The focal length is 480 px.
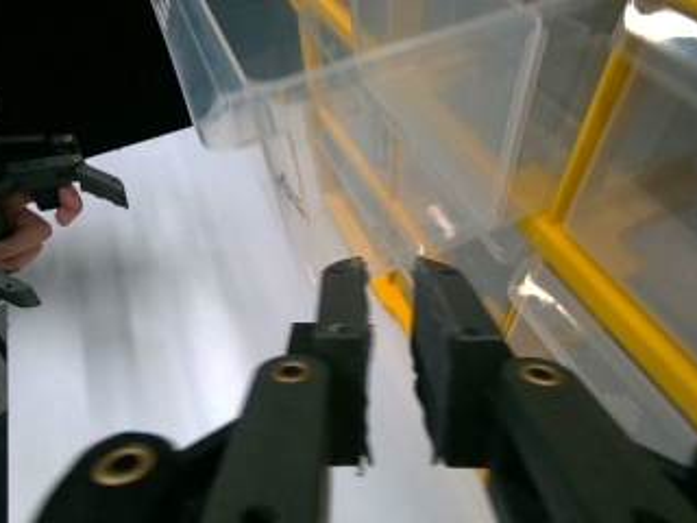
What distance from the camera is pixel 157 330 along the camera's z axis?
405mm

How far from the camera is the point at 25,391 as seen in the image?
37.9 centimetres

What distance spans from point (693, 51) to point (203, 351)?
14.52 inches

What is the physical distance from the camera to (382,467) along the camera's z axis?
0.325 m

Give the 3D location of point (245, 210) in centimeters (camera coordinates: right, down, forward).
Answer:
(-10.6, -5.2, 48.4)

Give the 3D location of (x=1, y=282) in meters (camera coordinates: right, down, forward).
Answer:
(-0.212, 0.013, 0.283)

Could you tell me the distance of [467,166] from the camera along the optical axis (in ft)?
0.460

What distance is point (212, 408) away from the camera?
1.178 ft

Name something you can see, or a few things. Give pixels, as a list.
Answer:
- pulled-out drawer (371, 120)

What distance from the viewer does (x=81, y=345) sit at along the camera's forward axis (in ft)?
1.313

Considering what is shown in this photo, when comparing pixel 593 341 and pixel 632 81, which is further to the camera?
pixel 593 341

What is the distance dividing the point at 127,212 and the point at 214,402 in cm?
24.4

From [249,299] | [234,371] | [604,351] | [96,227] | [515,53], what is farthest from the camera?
[96,227]

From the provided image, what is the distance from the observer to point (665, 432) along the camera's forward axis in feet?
0.480

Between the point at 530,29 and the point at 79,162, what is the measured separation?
342 mm

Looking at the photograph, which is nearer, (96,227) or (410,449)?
(410,449)

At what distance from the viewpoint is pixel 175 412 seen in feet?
1.180
